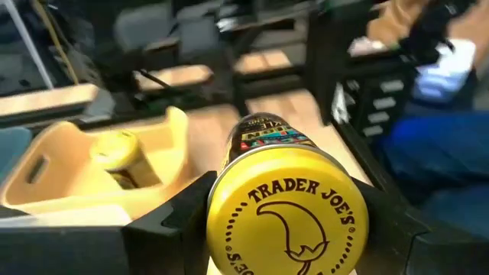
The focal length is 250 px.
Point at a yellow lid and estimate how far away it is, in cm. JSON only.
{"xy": [287, 218], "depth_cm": 6.9}
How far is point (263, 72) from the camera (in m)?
0.526
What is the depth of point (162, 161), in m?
0.398
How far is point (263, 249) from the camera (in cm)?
7.1
